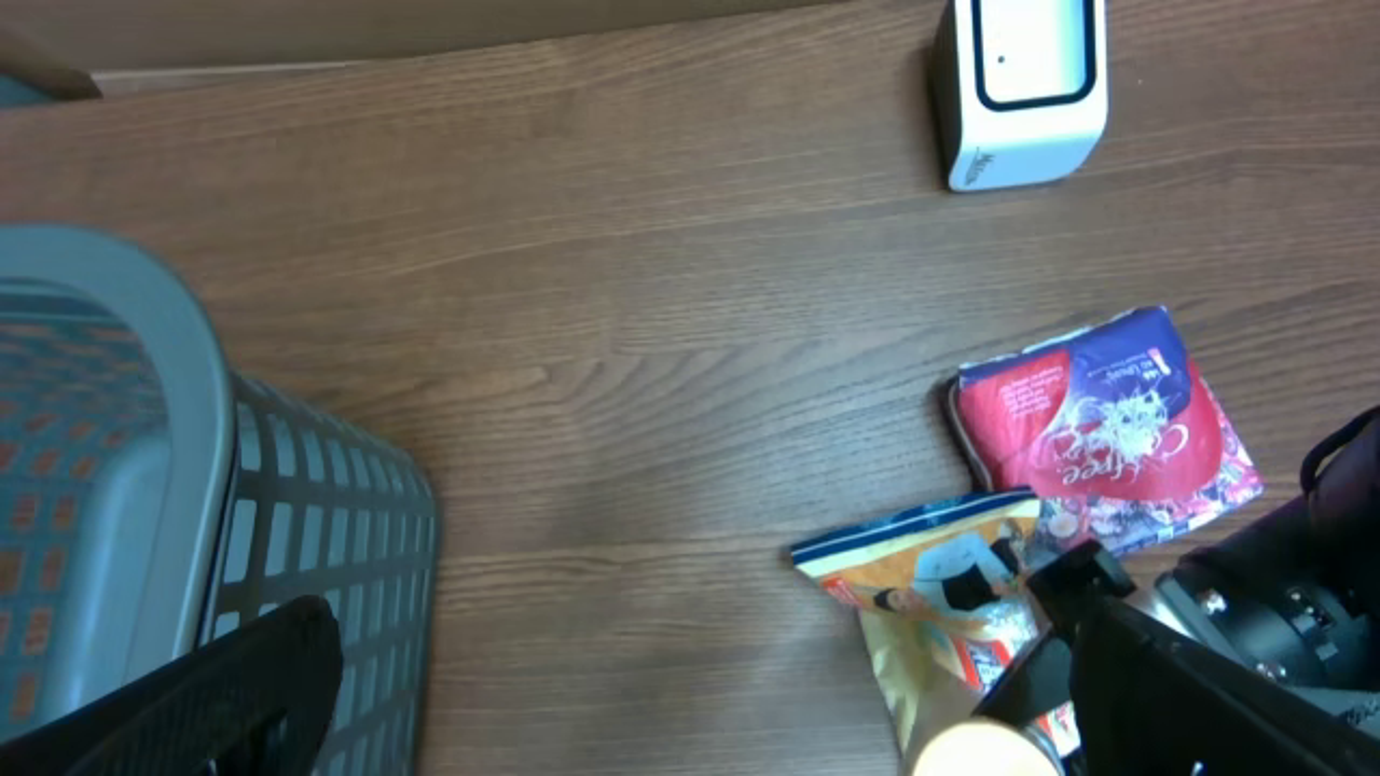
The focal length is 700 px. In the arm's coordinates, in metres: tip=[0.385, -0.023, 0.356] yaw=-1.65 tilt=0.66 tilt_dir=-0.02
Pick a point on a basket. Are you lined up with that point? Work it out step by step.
Basket: pixel (203, 503)
Going straight down, the gripper lands at: (716, 557)
Gap right in the picture ~ -0.142 m
Gap up in the picture ~ 0.021 m
Picture right, in the arm's axes = (cos(yaw), sin(yaw)) = (cos(-1.65), sin(-1.65)) = (-0.079, -0.997)
Picture up, in the arm's axes = (-sin(yaw), cos(yaw)) = (0.997, -0.079)
Move = gap right * picture right + gap up * picture up = -0.142 * (-0.079, -0.997) + 0.021 * (0.997, -0.079) = (0.032, 0.140) m
Goal = tip + move = (0.385, -0.023) + (0.032, 0.140) = (0.417, 0.117) m
Distance to move = sqrt(0.032**2 + 0.140**2) = 0.144 m
Lined up (within 0.02 m)? 0.144 >= 0.02, so no
